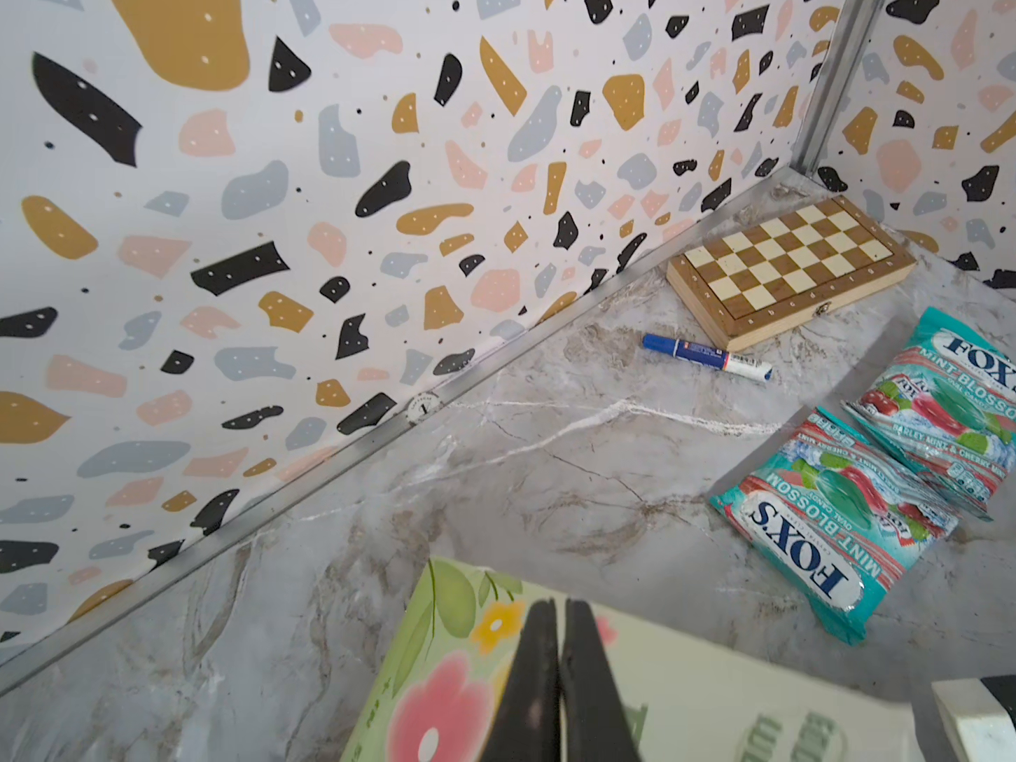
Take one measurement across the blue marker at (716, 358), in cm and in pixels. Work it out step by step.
True size ≈ 12.9 cm
Opposite edges: (644, 338), (771, 374)
Size in pixels = √((771 − 644)² + (374 − 338)²) = 132 px
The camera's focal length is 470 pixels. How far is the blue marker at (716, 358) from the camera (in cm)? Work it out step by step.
Depth = focal length × true size ÷ size in pixels = 470 × 12.9 ÷ 132 = 45.9 cm
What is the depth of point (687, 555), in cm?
39.4
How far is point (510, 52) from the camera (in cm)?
34.1
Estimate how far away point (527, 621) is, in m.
0.088
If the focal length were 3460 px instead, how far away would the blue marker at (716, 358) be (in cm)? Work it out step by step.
Depth = focal length × true size ÷ size in pixels = 3460 × 12.9 ÷ 132 = 338.1 cm
